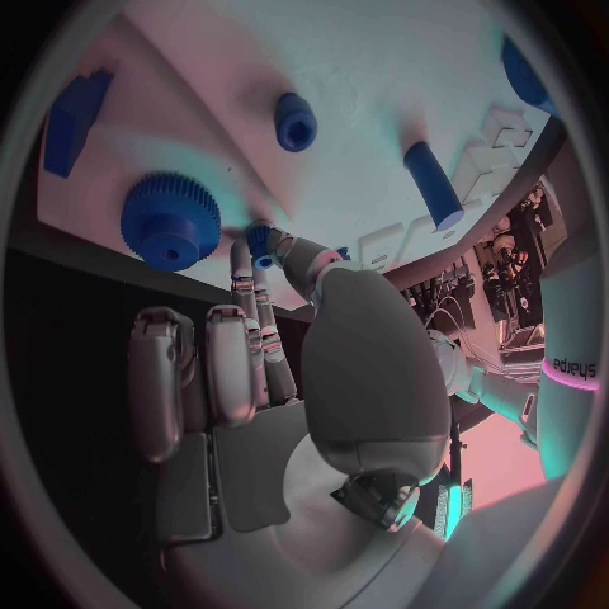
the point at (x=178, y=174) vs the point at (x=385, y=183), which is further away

point at (x=385, y=183)

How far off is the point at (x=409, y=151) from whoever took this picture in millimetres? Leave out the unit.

70

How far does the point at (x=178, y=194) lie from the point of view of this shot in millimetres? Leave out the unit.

65

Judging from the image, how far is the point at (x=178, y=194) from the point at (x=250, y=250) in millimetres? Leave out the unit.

60

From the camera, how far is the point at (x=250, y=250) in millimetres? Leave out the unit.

119

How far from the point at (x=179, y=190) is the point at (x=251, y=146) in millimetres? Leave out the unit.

40

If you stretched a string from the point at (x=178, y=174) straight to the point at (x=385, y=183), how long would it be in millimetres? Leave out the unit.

128

